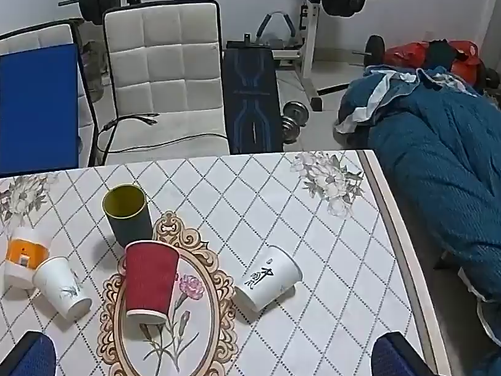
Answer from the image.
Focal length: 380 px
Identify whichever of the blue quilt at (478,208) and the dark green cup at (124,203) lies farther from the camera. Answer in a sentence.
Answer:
It's the blue quilt.
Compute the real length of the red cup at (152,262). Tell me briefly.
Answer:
Maybe 12.7 cm.
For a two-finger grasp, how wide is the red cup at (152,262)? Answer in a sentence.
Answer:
I'd estimate 7.4 cm.
